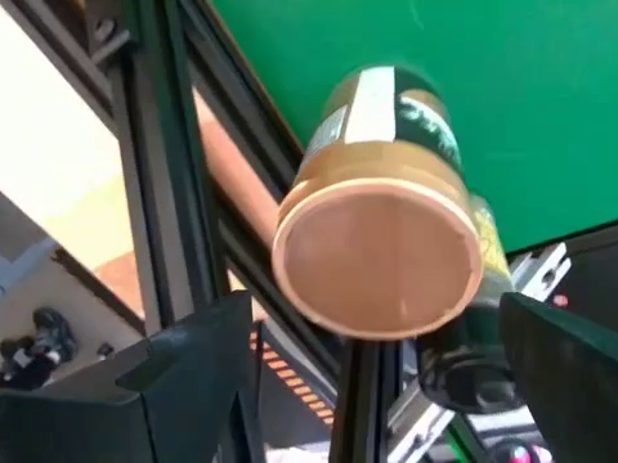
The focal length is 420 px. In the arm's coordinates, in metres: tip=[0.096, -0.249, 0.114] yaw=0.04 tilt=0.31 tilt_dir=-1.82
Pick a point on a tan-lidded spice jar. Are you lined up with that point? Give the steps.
Tan-lidded spice jar: at (379, 259)
Going straight down, the gripper lands at: (363, 272)
Offset right in the picture ≈ 0.004 m
Offset up in the picture ≈ 0.005 m
Picture right, in the arm's axes = (cos(yaw), sin(yaw)) = (cos(0.04), sin(0.04)) = (0.999, 0.040)
Picture up, in the arm's axes = (-sin(yaw), cos(yaw)) = (-0.040, 0.999)
Move = offset right · picture right + offset up · picture up = 0.004 · (0.999, 0.040) + 0.005 · (-0.040, 0.999) = (0.004, 0.005) m
Goal = tip + move = (0.096, -0.249) + (0.004, 0.005) = (0.100, -0.244) m
Distance to move = √(0.004² + 0.005²) = 0.006 m
Lined up (within 0.02 m)? 0.006 < 0.02, so yes
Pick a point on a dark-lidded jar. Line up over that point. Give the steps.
Dark-lidded jar: at (461, 368)
Going straight down, the gripper lands at: (363, 272)
Offset right in the picture ≈ 0.037 m
Offset up in the picture ≈ -0.048 m
Picture right, in the arm's axes = (cos(yaw), sin(yaw)) = (cos(0.04), sin(0.04)) = (0.999, 0.040)
Picture up, in the arm's axes = (-sin(yaw), cos(yaw)) = (-0.040, 0.999)
Move = offset right · picture right + offset up · picture up = 0.037 · (0.999, 0.040) + (-0.048) · (-0.040, 0.999) = (0.039, -0.046) m
Goal = tip + move = (0.096, -0.249) + (0.039, -0.046) = (0.135, -0.295) m
Distance to move = √(0.039² + (-0.046)²) = 0.060 m
Already lined up (within 0.02 m)? 0.060 ≥ 0.02, so no
